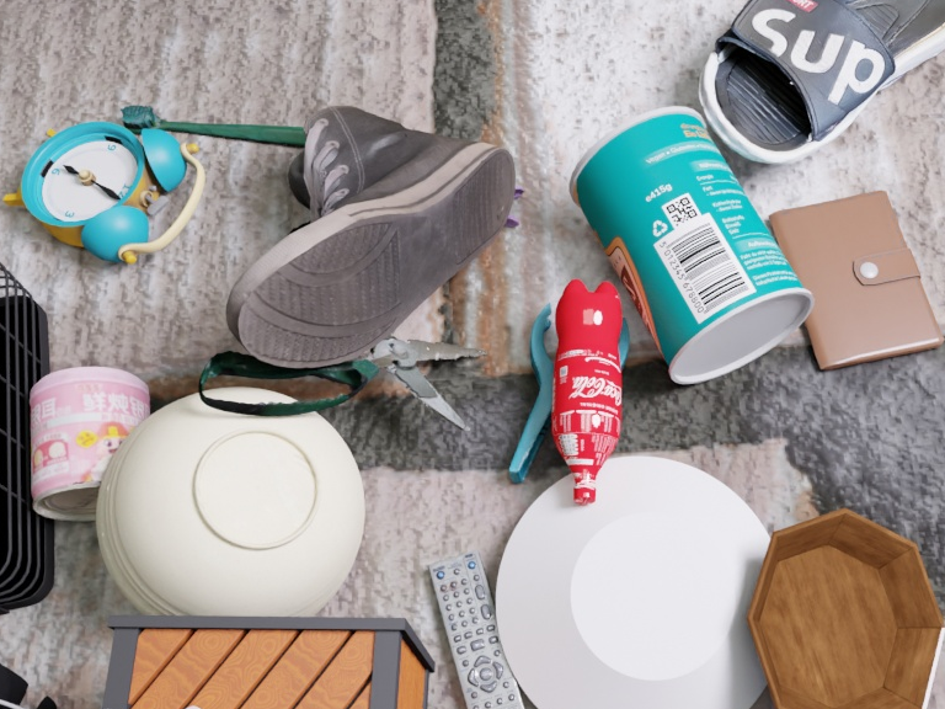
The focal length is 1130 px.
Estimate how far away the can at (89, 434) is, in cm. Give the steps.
Edges: (89, 366), (89, 521)
Real span across the line of sight ≈ 9.3 cm
Span in the image = 521 - 366 = 155 px
Depth = focal length · real span / span in the image = 1130 · 9.3 / 155 = 67.8 cm
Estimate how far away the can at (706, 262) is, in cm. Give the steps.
Edges: (615, 133), (755, 359)
Real span across the line of sight ≈ 16.8 cm
Span in the image = √((755 - 615)² + (359 - 133)²) = 266 px
Depth = focal length · real span / span in the image = 1130 · 16.8 / 266 = 71.4 cm
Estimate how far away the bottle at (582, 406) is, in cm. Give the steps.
Edges: (585, 284), (578, 506)
Real span across the line of sight ≈ 13.3 cm
Span in the image = √((585 - 578)² + (506 - 284)²) = 222 px
Depth = focal length · real span / span in the image = 1130 · 13.3 / 222 = 67.7 cm
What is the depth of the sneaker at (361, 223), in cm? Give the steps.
Edges: (423, 131), (312, 367)
Real span across the line of sight ≈ 15.9 cm
Span in the image = √((423 - 312)² + (367 - 131)²) = 261 px
Depth = focal length · real span / span in the image = 1130 · 15.9 / 261 = 68.8 cm
